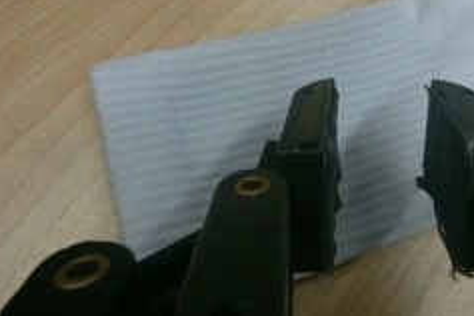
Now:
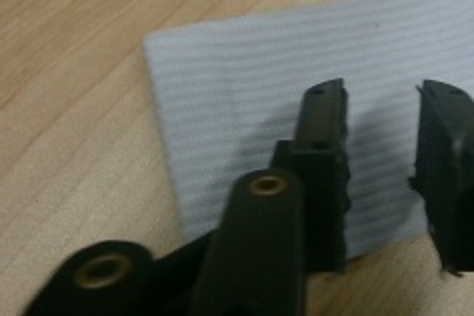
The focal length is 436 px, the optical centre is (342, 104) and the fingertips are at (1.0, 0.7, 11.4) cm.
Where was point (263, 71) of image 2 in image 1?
[209, 98]
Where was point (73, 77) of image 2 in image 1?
[20, 109]
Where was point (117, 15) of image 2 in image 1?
[66, 46]
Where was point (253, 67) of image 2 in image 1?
[199, 94]
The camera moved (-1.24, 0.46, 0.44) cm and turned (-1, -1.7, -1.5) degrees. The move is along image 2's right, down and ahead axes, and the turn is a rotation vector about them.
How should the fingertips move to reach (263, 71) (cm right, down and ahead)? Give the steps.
In image 1: (209, 98)
Lens distortion: small
Corrected for the turn = (209, 98) rotated by (1, 1.7, 1.5) degrees = (223, 87)
Shift in x = 223 - 263 = -40 px
Pixels from centre = 223 - 342 = -119 px
Depth = (focal length * move right - pixels from centre * move ahead) / shift = (436 * (-1.24) - (-119) * 0.44) / (-40) = (-540.64 - (-52.36)) / (-40) = -488.28 / (-40) = 12.2 cm
Right of the camera = (x - centre x) * depth / focal length = (263 - 342) * 12.2 / 436 = -2.2 cm
Down from the camera = (y - centre y) * depth / focal length = (71 - 104) * 12.2 / 436 = -0.9 cm
Offset = (right, down, depth) - fingertips = (-2.2, -0.9, 12.2) - (1.0, 0.7, 11.4) = (-3.2, -1.6, 0.8) cm
Would the fingertips close on that exact spot? maybe
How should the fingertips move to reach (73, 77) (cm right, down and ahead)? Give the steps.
In image 1: (20, 109)
Lens distortion: small
Corrected for the turn = (20, 109) rotated by (1, 1.7, 1.5) degrees = (40, 93)
Shift in x = 40 - 73 = -33 px
Pixels from centre = 40 - 342 = -302 px
Depth = (focal length * move right - pixels from centre * move ahead) / shift = (436 * (-1.24) - (-302) * 0.44) / (-33) = (-540.64 - (-132.88)) / (-33) = -407.76 / (-33) = 12.4 cm
Right of the camera = (x - centre x) * depth / focal length = (73 - 342) * 12.4 / 436 = -7.7 cm
Down from the camera = (y - centre y) * depth / focal length = (77 - 104) * 12.4 / 436 = -0.8 cm
Offset = (right, down, depth) - fingertips = (-7.7, -0.8, 12.4) - (1.0, 0.7, 11.4) = (-8.7, -1.5, 1.0) cm
Would the fingertips close on that exact spot? no
